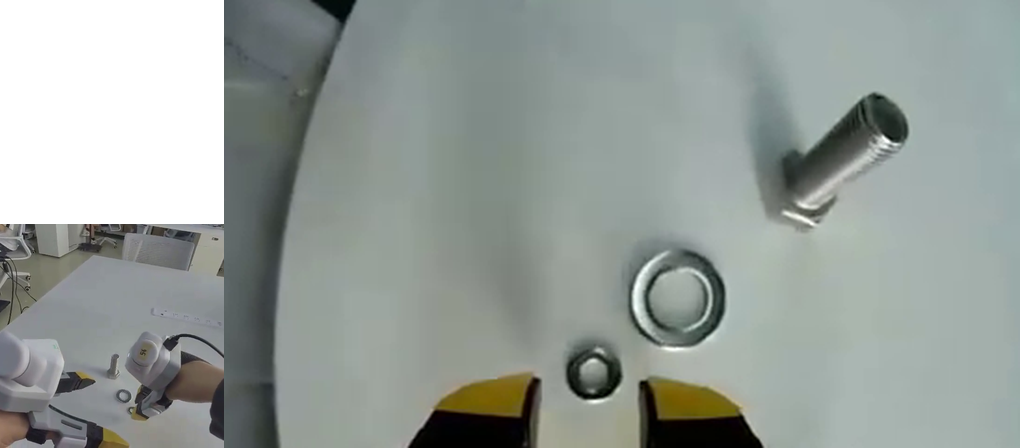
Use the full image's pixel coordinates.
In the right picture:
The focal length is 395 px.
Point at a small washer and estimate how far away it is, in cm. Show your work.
Location: (594, 371)
Opposite edges: (566, 372), (621, 372)
Apparent span = 621 - 566 = 55 px
True span ≈ 1.9 cm
Distance = focal length × true span / apparent span = 395 × 1.9 / 55 = 13.6 cm
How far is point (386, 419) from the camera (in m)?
0.123
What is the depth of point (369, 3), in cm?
19.3
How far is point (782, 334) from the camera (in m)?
0.128
